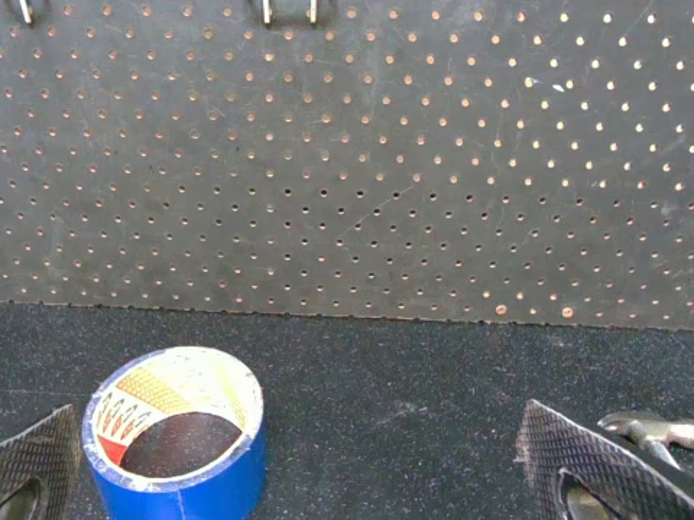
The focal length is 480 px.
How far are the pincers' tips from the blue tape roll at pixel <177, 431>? 8.3 in from the fingertips.
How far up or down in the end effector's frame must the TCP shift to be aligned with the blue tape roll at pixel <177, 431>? The gripper should go 5.9 in down.
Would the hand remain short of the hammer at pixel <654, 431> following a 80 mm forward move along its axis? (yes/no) yes
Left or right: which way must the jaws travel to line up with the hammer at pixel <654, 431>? The answer is right.
